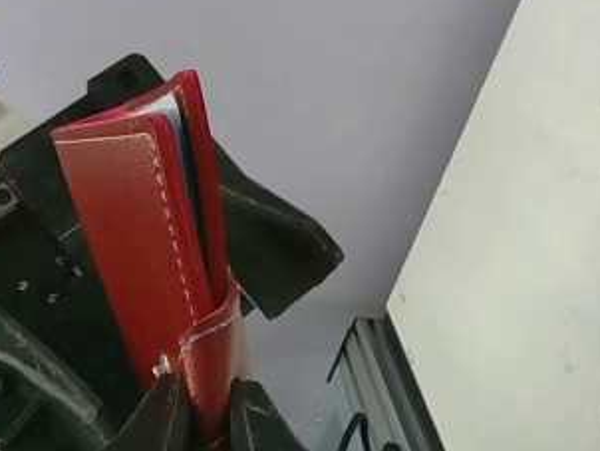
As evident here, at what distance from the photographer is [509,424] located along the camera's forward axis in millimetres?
538

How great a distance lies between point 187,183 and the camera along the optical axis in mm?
136

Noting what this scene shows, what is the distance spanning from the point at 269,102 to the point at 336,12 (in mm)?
100

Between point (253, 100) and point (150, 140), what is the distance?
2.048ft

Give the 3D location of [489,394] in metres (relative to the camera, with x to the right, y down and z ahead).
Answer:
(0.136, 0.123, 0.573)

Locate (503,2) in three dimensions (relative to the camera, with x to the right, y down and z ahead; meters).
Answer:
(0.180, -0.197, 0.736)

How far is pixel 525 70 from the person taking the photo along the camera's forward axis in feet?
2.12

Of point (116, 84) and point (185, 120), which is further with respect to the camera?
point (116, 84)

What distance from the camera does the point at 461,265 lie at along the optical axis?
0.67 m

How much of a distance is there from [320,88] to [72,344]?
1.788 ft

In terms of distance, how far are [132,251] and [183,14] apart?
1.933ft

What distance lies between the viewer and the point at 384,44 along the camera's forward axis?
0.74 m

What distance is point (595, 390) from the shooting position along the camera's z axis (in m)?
0.47

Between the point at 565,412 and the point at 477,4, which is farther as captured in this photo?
the point at 477,4

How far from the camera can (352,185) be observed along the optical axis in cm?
79.8

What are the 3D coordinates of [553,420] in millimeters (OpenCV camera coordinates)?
(157, 122, 494)

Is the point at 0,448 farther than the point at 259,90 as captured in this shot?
No

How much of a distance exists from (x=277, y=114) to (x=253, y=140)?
0.111 ft

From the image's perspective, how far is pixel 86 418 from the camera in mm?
174

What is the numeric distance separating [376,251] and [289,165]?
0.14 metres

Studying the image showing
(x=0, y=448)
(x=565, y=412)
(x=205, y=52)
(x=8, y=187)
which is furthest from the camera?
(x=205, y=52)

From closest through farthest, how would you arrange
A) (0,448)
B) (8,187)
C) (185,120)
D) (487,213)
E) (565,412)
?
(185,120) → (0,448) → (8,187) → (565,412) → (487,213)

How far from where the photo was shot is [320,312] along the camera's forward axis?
2.839 feet
